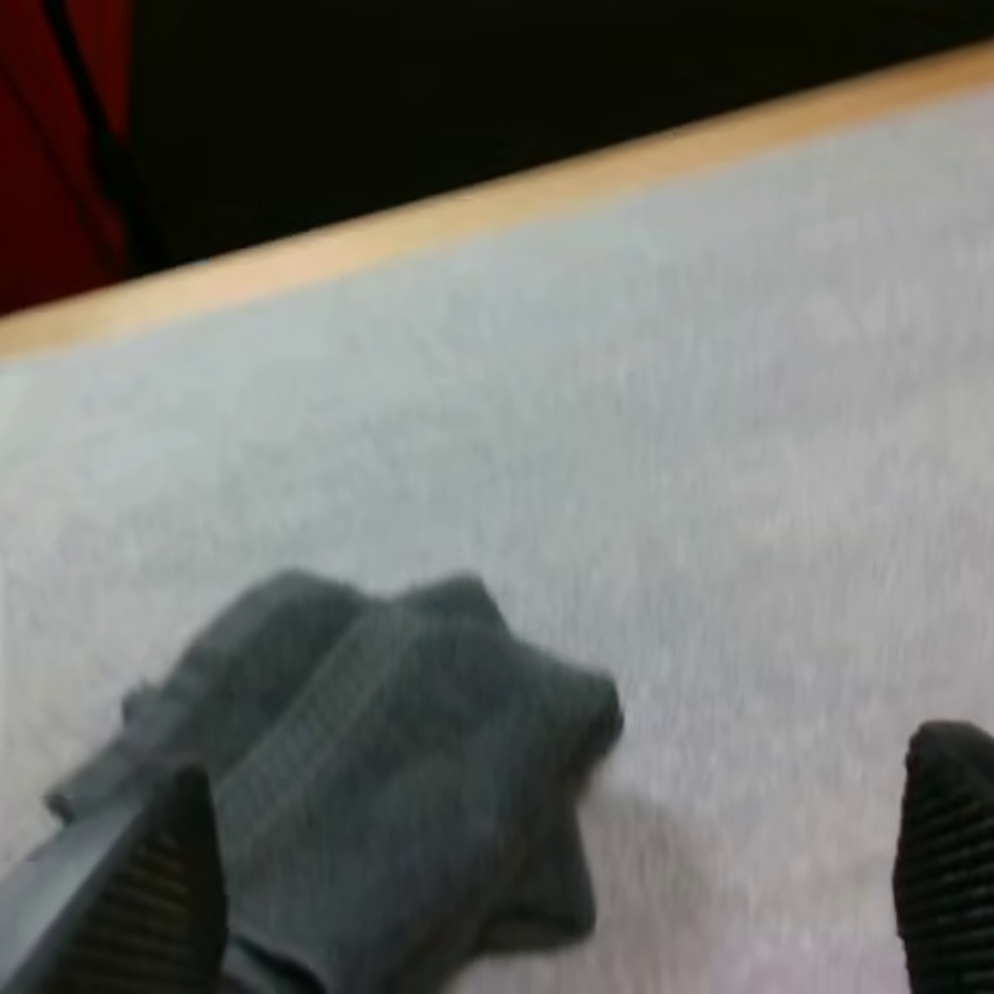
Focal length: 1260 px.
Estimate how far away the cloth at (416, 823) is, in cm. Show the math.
True size: about 15.7 cm
Edge pixels: (209, 629), (547, 947)
Size in pixels = sqrt((547 - 209)^2 + (947 - 629)^2) = 464 px
Depth = focal length * true size / size in pixels = 1260 * 15.7 / 464 = 42.6 cm
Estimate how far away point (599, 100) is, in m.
1.09
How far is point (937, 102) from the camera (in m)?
0.71
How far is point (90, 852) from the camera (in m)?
0.08
